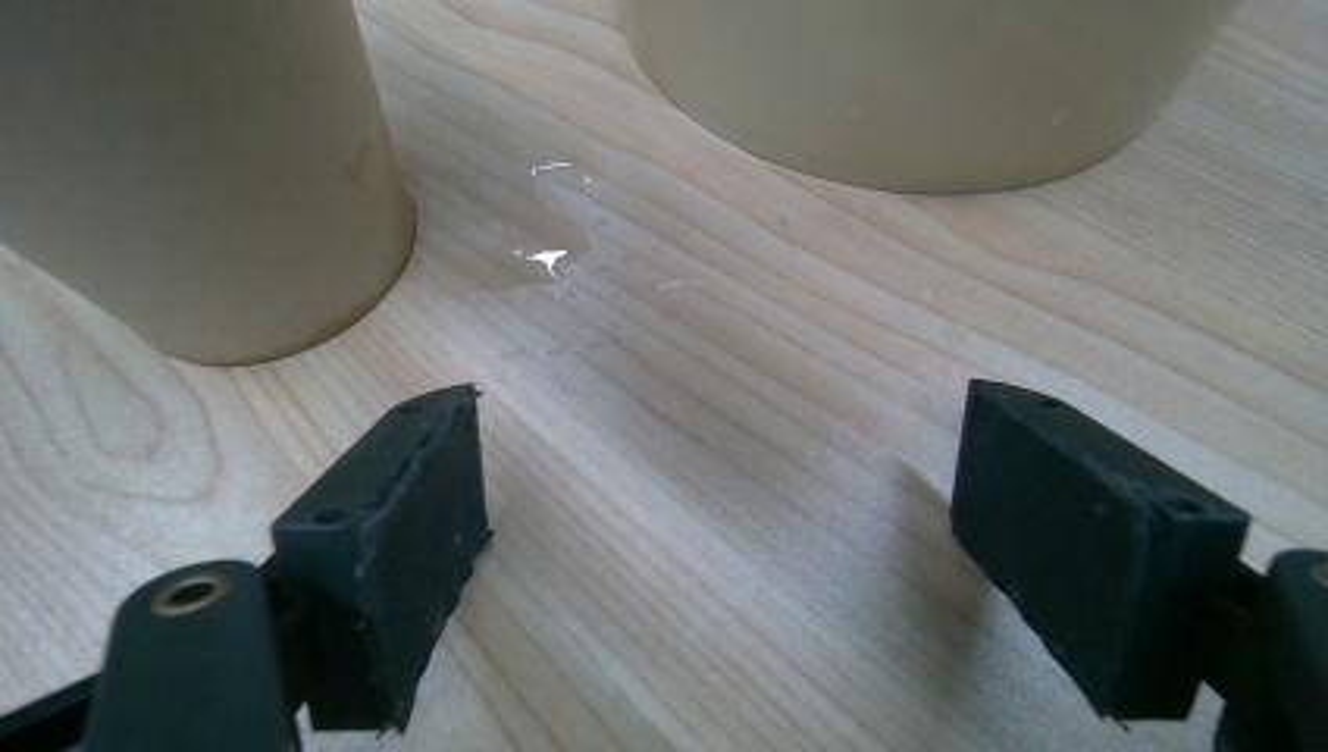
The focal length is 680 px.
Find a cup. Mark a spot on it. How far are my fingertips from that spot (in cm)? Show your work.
Where the fingertips would meet: pixel (716, 415), depth ~ 11.2 cm
Cup: pixel (900, 95), depth ~ 12.0 cm
Forward = object depth - fingertip depth = 12.0 - 11.2 = 0.8 cm
Right of the fingertips ~ 3.3 cm
Down from the fingertips ~ -5.6 cm
Straight-line distance = sqrt(forward**2 + right**2 + down**2) = sqrt(0.8**2 + 3.3**2 + (-5.6)**2) = 6.5 cm
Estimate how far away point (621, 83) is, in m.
0.155
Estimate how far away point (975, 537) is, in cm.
9.6
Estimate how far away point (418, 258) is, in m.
0.129
